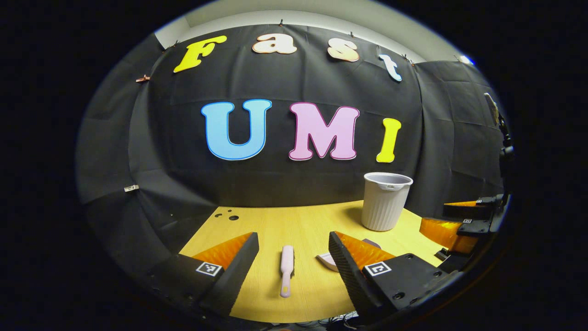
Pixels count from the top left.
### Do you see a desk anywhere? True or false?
True.

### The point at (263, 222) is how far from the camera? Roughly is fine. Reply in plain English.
0.66 meters.

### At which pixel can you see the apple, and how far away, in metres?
I don't see the apple anywhere in the frame.

